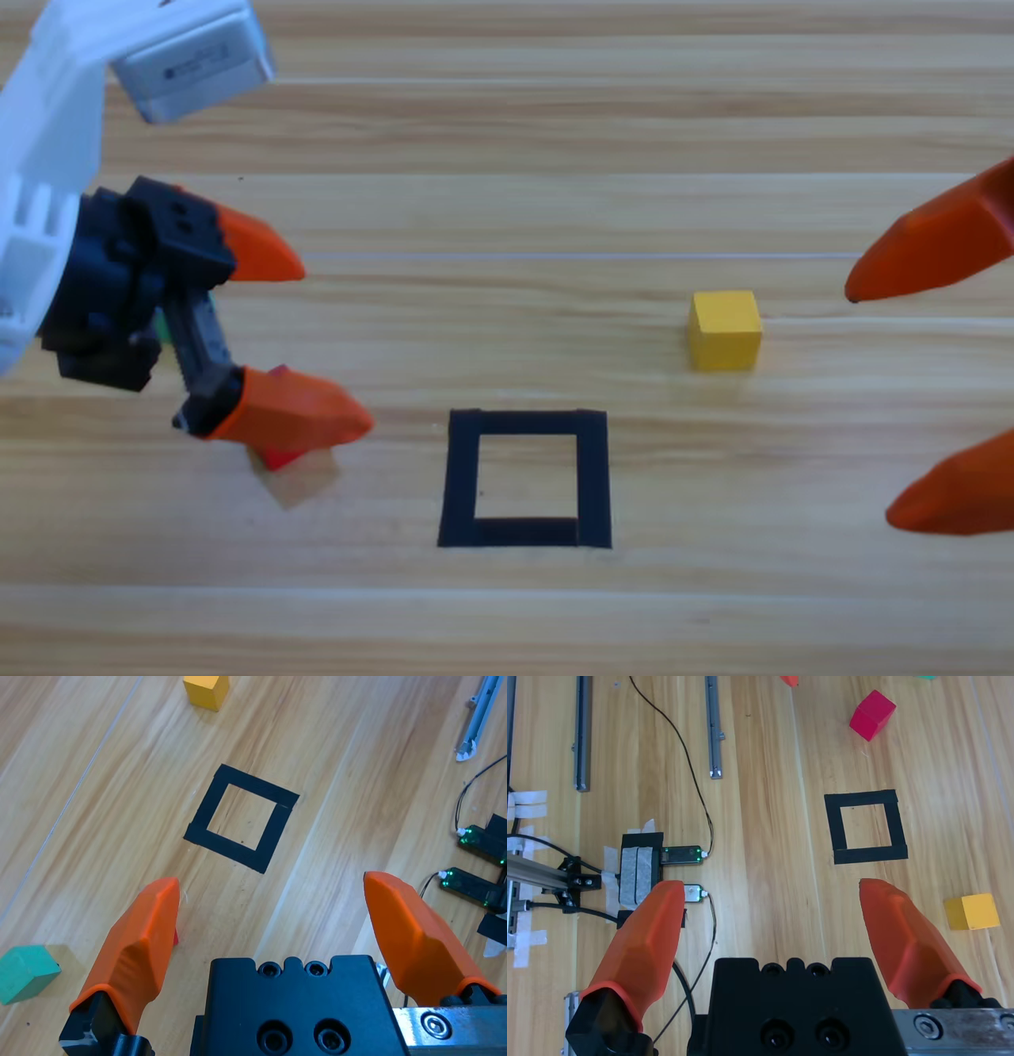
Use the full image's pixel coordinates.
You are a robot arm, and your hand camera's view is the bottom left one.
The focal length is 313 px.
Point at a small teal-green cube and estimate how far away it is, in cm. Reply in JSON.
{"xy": [28, 971], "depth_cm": 30.6}
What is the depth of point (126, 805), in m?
0.375
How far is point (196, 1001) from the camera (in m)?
0.328
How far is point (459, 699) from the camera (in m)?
0.370
